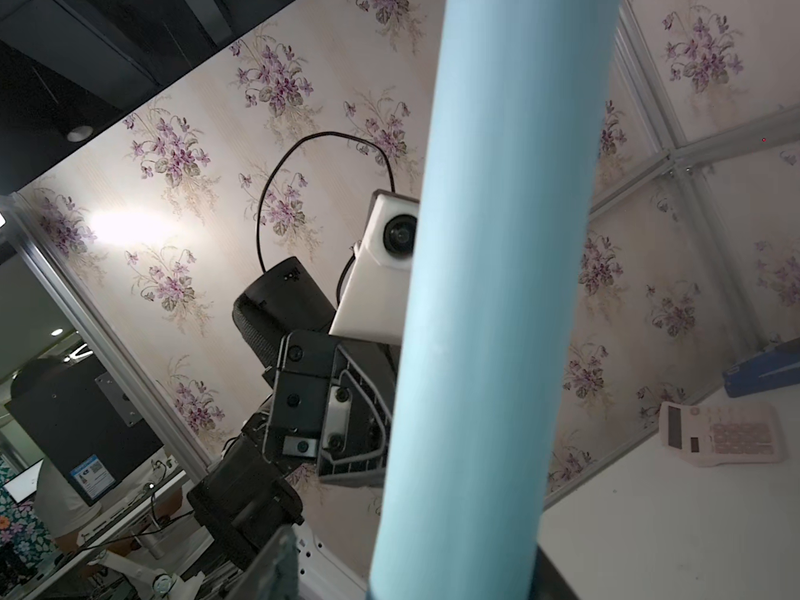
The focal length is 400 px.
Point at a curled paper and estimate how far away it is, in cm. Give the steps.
Location: (499, 275)
Opposite edges: (406, 309), (569, 332)
Size in the image = sqrt((569 - 406)^2 + (332 - 309)^2) = 165 px
Physical size ≈ 2.8 cm
Depth = focal length * physical size / size in the image = 400 * 2.8 / 165 = 6.8 cm
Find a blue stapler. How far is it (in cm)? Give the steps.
Location: (781, 367)
Opposite edges: (779, 344), (788, 386)
Size in the image = sqrt((788 - 779)^2 + (386 - 344)^2) = 43 px
Physical size ≈ 6.7 cm
Depth = focal length * physical size / size in the image = 400 * 6.7 / 43 = 62.3 cm
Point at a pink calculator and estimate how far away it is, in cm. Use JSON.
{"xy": [719, 434], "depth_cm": 63.2}
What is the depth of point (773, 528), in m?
0.500
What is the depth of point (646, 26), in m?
0.674
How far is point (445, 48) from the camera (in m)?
0.070
